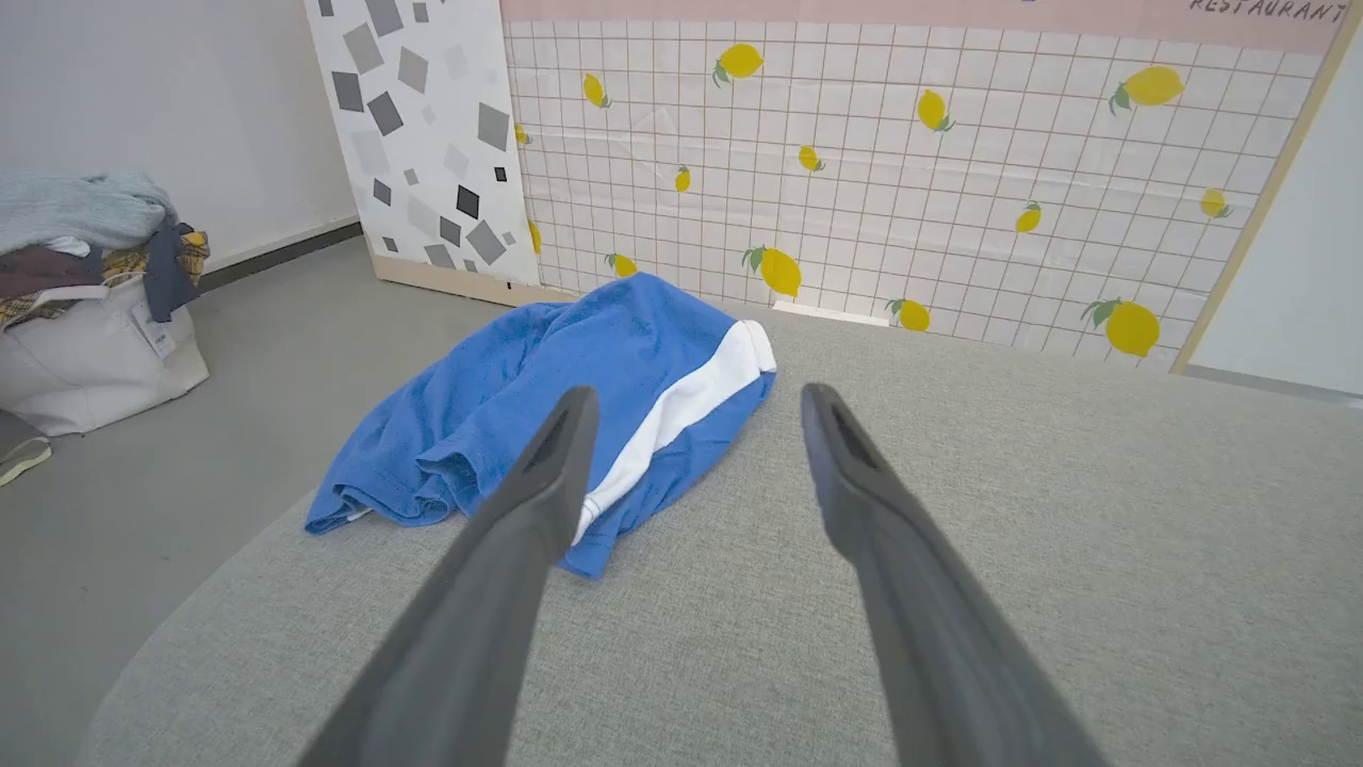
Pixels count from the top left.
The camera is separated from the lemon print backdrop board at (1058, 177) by 0.76 meters.
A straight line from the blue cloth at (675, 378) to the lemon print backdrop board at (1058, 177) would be 0.77 meters long.
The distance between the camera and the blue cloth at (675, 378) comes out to 0.32 meters.
